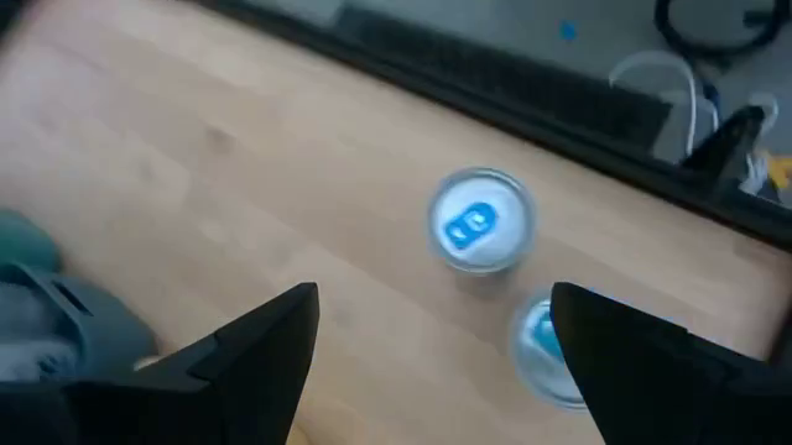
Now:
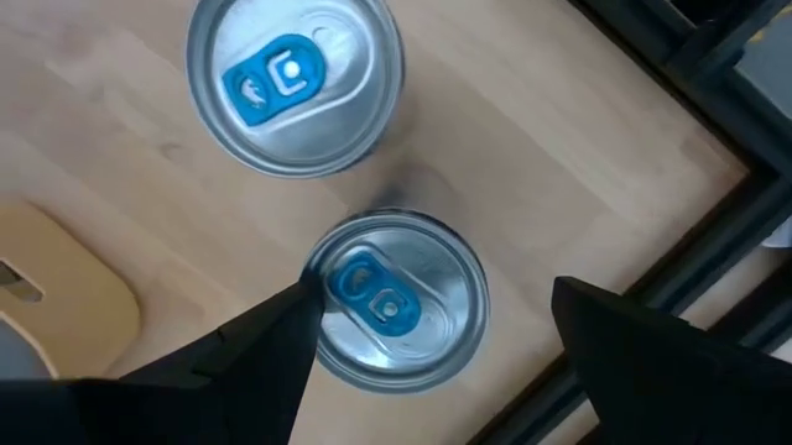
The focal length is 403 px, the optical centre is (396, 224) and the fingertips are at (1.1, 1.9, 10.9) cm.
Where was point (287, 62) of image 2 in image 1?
[477, 215]
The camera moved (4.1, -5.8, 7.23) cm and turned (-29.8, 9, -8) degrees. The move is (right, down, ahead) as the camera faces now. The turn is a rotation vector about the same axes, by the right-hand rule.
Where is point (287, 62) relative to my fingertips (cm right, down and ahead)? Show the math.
Match in image 1: (477, 215)
Lens distortion: small
Corrected for the turn = (477, 215) rotated by (29.8, -9, 8) degrees = (436, -6)
Shift in x = 436 − 287 = 149 px
Pixels from centre = 436 − 396 = 40 px
Depth = (focal length × move right − pixels from centre × move ahead) / shift = (403 × 4.1 − 40 × 7.23) / 149 = (1652.3 − 289.2) / 149 = 1363.1 / 149 = 9.1 cm
Right of the camera = (x − centre x) × depth / focal length = (287 − 396) × 9.1 / 403 = -2.5 cm
Down from the camera = (y − centre y) × depth / focal length = (62 − 224) × 9.1 / 403 = -3.7 cm
Offset = (right, down, depth) − fingertips = (-2.5, -3.7, 9.1) − (1.1, 1.9, 10.9) = (-3.6, -5.6, -1.8) cm
Between the fingers? no
